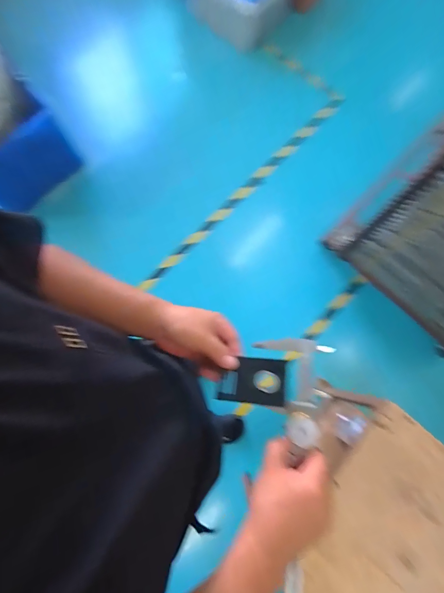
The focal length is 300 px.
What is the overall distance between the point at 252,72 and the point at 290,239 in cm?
90.6

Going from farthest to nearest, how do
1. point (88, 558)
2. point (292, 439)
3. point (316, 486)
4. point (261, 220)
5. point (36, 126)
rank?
1. point (261, 220)
2. point (36, 126)
3. point (292, 439)
4. point (316, 486)
5. point (88, 558)

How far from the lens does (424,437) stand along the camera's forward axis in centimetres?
74.6

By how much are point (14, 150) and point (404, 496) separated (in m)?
1.646

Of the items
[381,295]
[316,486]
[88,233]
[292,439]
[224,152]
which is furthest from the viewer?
[88,233]

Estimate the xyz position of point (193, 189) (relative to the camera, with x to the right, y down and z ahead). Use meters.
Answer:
(-0.185, -0.692, 1.964)

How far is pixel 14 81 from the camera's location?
1165 millimetres

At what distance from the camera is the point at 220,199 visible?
1.997m

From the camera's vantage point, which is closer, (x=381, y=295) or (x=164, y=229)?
(x=381, y=295)

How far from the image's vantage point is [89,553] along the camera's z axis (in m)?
0.192

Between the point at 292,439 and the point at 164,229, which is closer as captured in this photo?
the point at 292,439

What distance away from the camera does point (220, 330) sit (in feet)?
1.339

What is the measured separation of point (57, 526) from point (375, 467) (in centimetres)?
74.3

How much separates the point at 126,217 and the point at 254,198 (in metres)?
1.025

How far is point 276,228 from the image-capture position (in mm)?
1487

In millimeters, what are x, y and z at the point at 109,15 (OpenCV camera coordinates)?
(-567, -1416, 1529)

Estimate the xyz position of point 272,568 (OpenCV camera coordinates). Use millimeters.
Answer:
(50, 269, 300)

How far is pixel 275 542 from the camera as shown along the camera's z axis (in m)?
0.307

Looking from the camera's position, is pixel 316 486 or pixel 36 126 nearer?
pixel 316 486

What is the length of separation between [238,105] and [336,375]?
1503mm

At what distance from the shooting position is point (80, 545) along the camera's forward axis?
0.191 metres

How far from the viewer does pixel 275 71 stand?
156.9 centimetres

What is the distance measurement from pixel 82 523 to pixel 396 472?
0.747 metres
